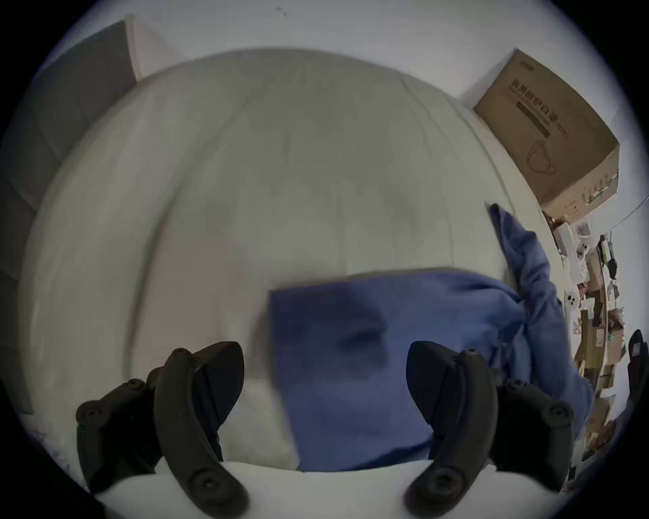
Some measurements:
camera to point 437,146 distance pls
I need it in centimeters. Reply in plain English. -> About 18 cm from the camera.
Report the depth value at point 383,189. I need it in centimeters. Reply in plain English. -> About 13 cm.
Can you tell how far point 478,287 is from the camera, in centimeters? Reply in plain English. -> Somewhere near 12 cm.
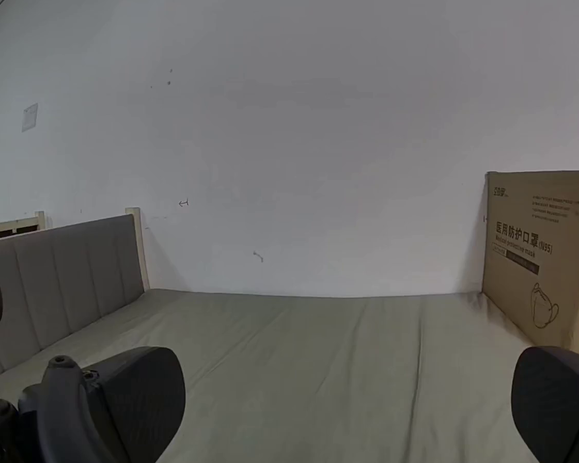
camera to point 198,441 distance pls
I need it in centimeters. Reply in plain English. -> About 45 cm from the camera.
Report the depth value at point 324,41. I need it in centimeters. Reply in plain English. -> About 100 cm.
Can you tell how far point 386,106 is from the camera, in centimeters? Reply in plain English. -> Somewhere near 99 cm.
